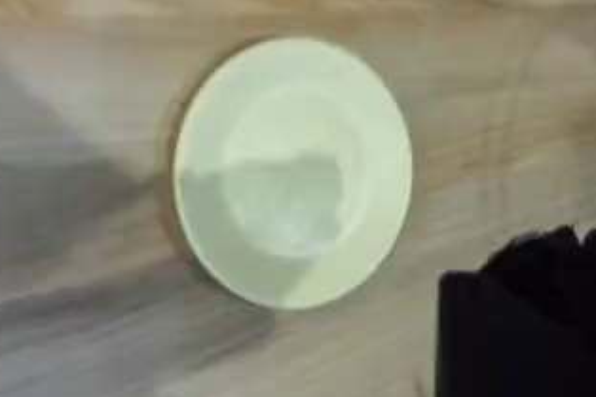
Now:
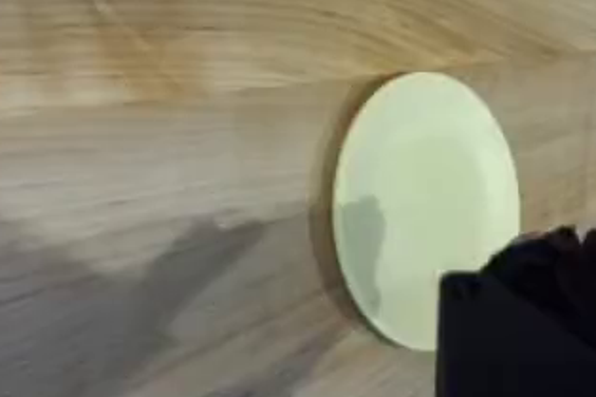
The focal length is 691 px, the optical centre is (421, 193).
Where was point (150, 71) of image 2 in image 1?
out of view
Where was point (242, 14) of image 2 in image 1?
out of view
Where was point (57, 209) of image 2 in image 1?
out of view
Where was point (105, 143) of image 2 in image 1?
out of view
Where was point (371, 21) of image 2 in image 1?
out of view
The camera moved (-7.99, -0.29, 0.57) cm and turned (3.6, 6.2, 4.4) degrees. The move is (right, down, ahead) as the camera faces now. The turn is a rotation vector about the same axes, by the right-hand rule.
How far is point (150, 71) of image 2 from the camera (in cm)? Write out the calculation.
In image 1: out of view, so can't triangulate
Depth by eye ≈ 20.6 cm
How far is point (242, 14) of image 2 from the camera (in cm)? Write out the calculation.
In image 1: out of view, so can't triangulate
Depth by eye ≈ 23.0 cm
